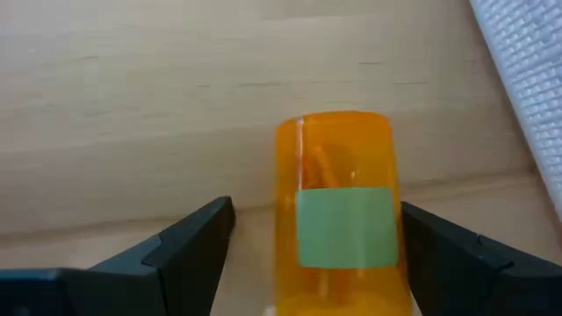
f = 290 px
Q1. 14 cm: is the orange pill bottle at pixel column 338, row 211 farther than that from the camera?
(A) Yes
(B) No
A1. B

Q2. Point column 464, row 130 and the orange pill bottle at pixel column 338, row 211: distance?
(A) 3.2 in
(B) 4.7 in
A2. A

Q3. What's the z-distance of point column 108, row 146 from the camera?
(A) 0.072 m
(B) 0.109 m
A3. B

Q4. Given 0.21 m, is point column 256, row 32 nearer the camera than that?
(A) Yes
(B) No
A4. A

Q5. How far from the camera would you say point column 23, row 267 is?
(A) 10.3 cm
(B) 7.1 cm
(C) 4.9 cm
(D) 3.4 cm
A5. A

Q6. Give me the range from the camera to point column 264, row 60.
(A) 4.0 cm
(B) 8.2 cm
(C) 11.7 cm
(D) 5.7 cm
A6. C

